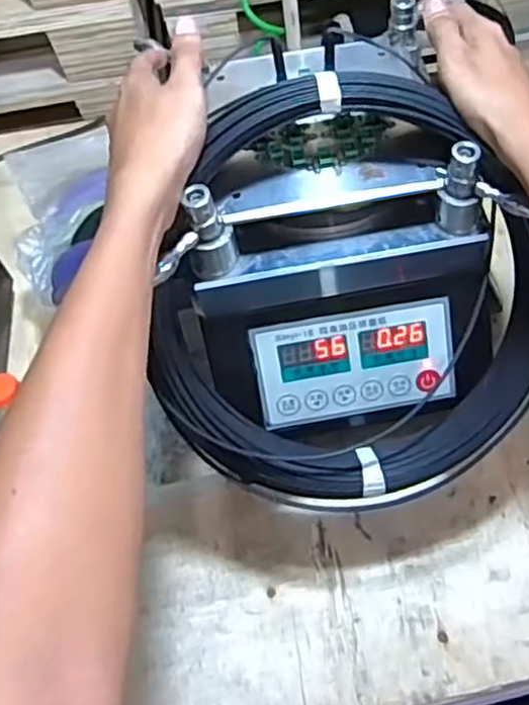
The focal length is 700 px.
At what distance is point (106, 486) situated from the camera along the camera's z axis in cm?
31.8

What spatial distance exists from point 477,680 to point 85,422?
0.40 m

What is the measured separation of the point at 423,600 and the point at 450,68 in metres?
0.42

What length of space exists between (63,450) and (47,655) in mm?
78

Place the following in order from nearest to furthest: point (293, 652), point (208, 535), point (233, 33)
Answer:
1. point (293, 652)
2. point (208, 535)
3. point (233, 33)

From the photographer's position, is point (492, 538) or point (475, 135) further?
point (492, 538)

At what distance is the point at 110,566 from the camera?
1.009 ft

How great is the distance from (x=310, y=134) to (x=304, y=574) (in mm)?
365

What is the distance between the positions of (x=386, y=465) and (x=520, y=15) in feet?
2.75

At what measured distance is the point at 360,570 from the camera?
0.61 metres

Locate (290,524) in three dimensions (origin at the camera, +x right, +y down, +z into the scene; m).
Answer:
(0.027, 0.150, 0.641)

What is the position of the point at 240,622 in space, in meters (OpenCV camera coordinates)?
(-0.016, 0.218, 0.604)

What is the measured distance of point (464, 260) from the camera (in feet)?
1.62

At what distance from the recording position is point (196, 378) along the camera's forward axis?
20.57 inches

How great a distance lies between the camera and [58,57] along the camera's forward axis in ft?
3.31

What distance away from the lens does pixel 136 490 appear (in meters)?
0.34

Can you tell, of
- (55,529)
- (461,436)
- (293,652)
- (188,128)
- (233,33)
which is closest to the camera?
(55,529)

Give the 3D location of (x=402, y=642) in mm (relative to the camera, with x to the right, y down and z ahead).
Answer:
(113, 231, 577)

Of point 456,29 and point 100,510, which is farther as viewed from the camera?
point 456,29

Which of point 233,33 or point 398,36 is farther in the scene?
point 233,33

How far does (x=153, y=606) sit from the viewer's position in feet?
2.04

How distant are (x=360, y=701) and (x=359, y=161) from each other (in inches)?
16.09

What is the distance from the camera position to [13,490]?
29.9 centimetres
